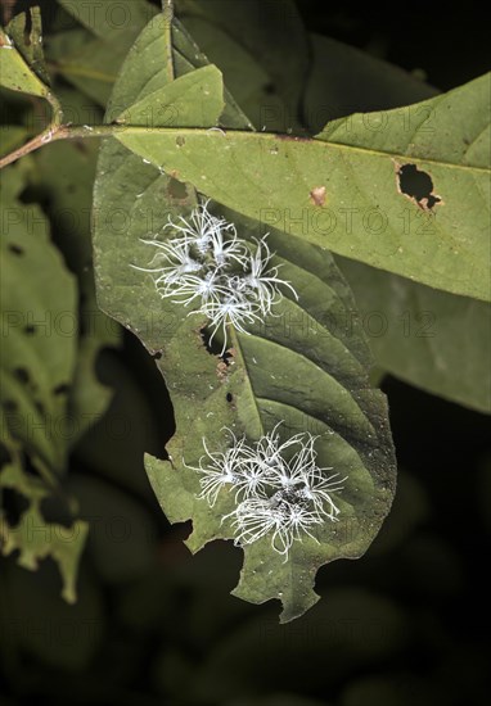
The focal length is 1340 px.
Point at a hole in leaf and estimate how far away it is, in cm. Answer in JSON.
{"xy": [417, 186], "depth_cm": 28.9}
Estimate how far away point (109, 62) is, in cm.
33.9
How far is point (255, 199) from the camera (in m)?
0.262
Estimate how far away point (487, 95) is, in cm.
25.5
